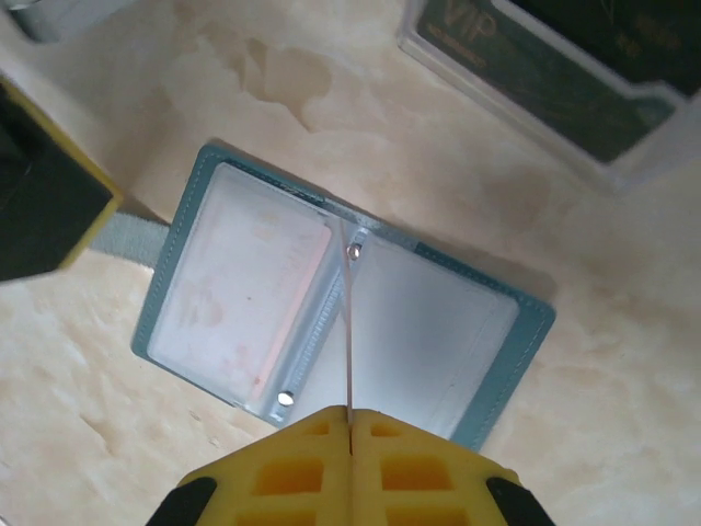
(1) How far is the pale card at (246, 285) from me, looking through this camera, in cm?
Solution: Estimated at 18.3 cm.
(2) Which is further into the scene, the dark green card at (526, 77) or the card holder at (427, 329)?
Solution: The card holder, by depth.
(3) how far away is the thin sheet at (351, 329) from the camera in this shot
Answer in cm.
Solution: About 18.5 cm.
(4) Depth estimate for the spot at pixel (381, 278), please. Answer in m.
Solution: Looks like 0.181 m.
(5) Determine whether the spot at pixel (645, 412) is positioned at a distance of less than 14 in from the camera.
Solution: Yep
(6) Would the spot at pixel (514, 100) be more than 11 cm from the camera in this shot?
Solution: Yep
